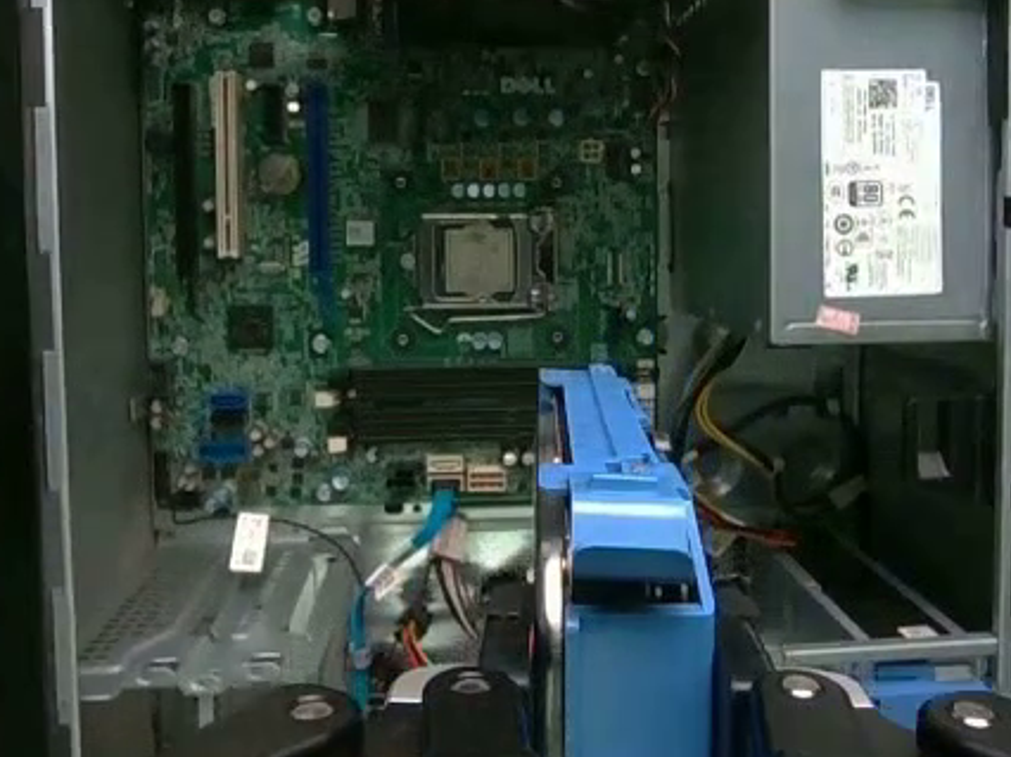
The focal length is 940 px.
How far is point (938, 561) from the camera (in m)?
0.39
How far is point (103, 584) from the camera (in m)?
0.37
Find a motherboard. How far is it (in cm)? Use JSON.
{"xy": [397, 224], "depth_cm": 44.9}
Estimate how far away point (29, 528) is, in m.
0.29
